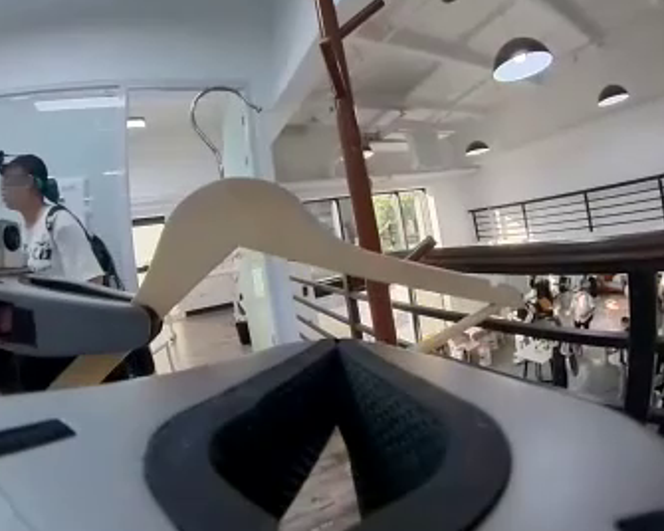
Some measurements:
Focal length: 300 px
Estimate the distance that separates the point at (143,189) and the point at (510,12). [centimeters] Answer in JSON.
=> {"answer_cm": 514.7}
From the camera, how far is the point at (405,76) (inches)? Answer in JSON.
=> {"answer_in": 149.3}
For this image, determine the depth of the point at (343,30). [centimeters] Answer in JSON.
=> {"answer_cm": 37.9}
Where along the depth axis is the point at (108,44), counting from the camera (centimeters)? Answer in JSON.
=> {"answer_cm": 156.2}
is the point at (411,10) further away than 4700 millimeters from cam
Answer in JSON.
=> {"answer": false}
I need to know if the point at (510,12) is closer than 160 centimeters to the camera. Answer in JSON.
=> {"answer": false}
